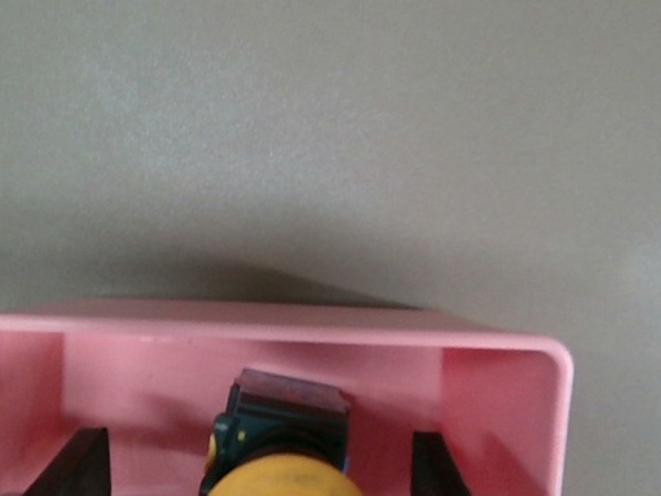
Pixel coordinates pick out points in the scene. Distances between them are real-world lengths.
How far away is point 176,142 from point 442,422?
0.129 metres

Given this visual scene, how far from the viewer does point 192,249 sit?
196mm

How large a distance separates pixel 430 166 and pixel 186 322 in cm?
10.6

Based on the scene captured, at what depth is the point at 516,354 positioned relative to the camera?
158 millimetres

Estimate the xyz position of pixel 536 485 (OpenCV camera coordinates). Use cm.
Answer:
(5.1, 5.9, 15.0)

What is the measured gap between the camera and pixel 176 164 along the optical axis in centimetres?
19.3

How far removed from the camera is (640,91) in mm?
210

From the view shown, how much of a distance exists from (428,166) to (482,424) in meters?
0.084

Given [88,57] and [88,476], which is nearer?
[88,476]

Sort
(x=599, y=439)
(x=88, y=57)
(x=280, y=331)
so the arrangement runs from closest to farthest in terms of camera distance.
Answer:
(x=280, y=331) < (x=88, y=57) < (x=599, y=439)

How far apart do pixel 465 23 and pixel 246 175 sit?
0.089 m

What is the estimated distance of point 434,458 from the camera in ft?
0.447

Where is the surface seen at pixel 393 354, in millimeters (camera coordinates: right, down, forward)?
(21, 36, 204)

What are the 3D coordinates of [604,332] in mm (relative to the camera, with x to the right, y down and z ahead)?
(97, 30, 215)

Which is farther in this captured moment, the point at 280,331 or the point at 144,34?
the point at 144,34

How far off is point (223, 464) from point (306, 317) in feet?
0.148

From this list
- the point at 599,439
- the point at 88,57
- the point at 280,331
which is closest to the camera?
the point at 280,331

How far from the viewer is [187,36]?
19.1cm

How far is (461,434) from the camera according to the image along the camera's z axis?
191 mm

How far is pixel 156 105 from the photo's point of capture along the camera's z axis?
0.627ft

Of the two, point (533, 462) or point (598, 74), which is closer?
point (533, 462)

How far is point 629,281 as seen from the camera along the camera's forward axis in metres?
0.215

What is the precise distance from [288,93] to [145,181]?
0.055 metres
